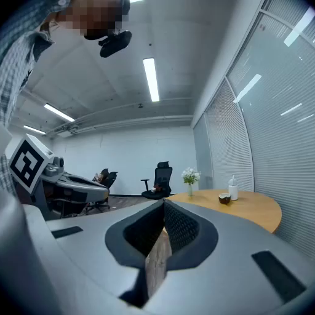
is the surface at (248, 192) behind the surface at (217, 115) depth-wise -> No.
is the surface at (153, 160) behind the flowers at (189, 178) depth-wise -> Yes.
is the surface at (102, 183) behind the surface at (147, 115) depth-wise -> No.
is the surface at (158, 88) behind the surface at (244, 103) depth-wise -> Yes.
